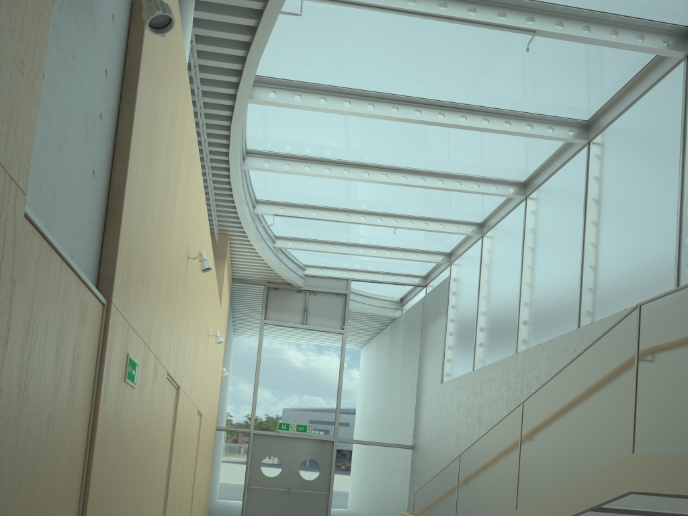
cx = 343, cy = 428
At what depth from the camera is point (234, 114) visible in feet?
21.5

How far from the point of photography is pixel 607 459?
13.1ft

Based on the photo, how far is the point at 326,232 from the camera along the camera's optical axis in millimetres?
11573

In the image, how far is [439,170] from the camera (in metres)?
8.87

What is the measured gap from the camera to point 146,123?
9.67 feet

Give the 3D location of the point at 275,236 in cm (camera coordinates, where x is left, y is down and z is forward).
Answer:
(143, -397, 1182)

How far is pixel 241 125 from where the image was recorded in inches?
267

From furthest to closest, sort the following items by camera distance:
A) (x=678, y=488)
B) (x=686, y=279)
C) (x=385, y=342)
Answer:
(x=385, y=342), (x=686, y=279), (x=678, y=488)

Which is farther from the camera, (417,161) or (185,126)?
(417,161)

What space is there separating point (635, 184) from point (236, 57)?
4.57m

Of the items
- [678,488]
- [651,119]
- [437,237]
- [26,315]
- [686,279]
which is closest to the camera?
[26,315]

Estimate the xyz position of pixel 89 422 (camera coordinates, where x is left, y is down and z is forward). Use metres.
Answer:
(1.13, -0.03, 2.54)

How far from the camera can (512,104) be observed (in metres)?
7.12

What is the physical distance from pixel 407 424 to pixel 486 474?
806 centimetres

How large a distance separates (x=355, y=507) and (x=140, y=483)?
32.9ft

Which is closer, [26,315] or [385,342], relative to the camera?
[26,315]

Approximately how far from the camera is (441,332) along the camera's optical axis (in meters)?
12.7

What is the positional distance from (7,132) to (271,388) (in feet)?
39.5

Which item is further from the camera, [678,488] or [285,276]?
[285,276]

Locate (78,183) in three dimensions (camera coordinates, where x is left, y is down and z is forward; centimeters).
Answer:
(103, -95, 222)

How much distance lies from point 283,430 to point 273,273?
359 centimetres

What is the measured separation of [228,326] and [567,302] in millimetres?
8071

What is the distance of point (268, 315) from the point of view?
534 inches
